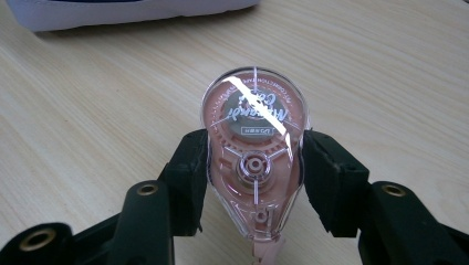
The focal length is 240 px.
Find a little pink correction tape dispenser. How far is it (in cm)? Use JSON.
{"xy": [254, 113], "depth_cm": 9.0}
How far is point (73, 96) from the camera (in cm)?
18.3
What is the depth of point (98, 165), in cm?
15.5
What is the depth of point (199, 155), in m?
0.078
